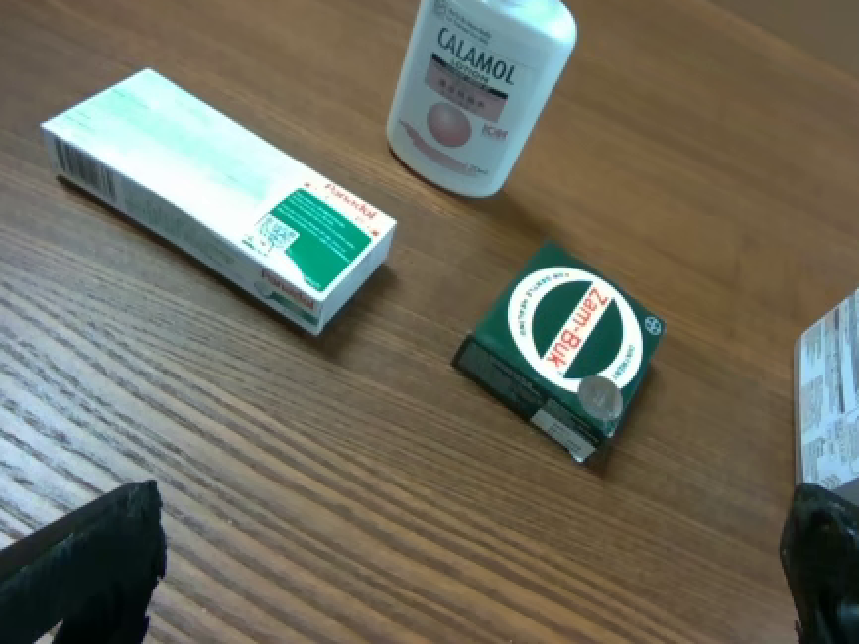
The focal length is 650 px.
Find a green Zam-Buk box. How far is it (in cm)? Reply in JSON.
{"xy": [558, 349], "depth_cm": 24.0}
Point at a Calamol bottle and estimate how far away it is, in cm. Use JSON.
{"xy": [496, 28], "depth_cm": 23.9}
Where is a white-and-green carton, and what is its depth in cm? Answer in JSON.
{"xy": [147, 147], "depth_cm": 23.2}
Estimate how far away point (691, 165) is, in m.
0.389
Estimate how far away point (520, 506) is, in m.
0.226
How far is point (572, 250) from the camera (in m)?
0.311
